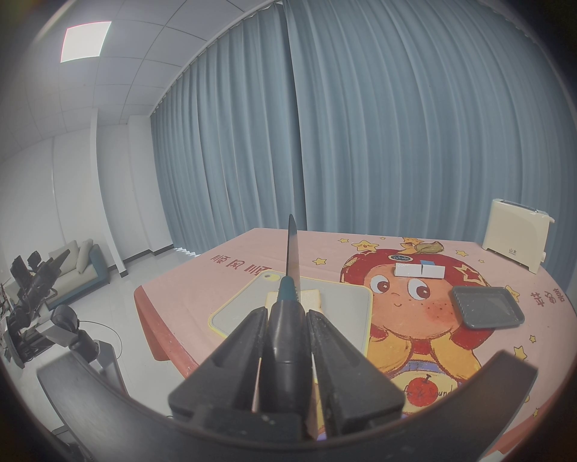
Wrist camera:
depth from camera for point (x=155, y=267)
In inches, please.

83.1

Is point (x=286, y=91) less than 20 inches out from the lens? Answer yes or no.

No.

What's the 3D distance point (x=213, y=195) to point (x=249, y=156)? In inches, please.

29.0

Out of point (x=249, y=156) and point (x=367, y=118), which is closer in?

point (x=367, y=118)

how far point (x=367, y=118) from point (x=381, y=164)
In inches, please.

11.9

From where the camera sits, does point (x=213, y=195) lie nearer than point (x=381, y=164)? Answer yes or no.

No.

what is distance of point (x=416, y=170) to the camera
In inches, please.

29.2

